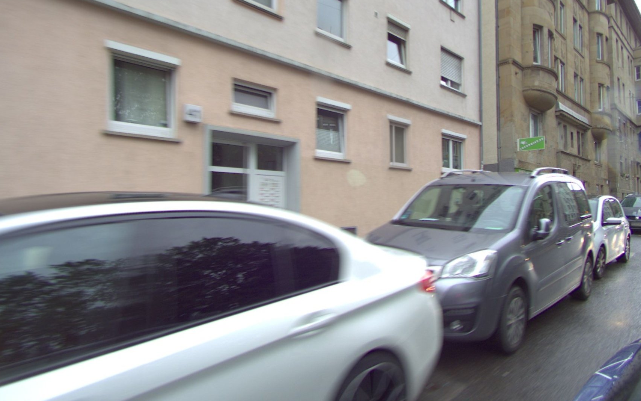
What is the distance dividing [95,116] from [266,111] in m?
3.15

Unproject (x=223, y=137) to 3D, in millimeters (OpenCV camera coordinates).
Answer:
(-1863, -1172, 7088)

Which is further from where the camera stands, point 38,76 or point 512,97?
point 512,97

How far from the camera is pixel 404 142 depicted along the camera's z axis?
10879 mm

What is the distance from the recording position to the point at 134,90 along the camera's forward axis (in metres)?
6.03

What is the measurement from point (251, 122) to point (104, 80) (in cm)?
260

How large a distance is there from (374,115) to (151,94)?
554cm

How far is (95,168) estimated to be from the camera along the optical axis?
211 inches

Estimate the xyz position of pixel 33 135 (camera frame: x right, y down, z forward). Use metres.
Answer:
(-3.87, -0.84, 4.88)

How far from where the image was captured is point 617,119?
30.3m

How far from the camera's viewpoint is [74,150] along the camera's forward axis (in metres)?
5.17

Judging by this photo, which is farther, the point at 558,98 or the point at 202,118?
the point at 558,98

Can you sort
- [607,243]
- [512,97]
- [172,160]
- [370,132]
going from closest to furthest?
[172,160], [607,243], [370,132], [512,97]

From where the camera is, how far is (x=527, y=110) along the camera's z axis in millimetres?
17026

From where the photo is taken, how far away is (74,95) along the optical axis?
517 centimetres

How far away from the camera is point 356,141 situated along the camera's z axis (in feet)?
30.3

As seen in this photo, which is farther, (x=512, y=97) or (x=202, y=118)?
(x=512, y=97)

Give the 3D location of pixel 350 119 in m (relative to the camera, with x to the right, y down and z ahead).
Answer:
(0.73, -1.91, 9.09)

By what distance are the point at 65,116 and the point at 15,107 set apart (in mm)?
551

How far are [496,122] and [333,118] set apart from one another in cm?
1007

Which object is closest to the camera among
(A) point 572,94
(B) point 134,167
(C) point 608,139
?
(B) point 134,167

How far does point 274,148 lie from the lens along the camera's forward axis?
867 centimetres

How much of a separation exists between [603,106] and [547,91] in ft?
39.5
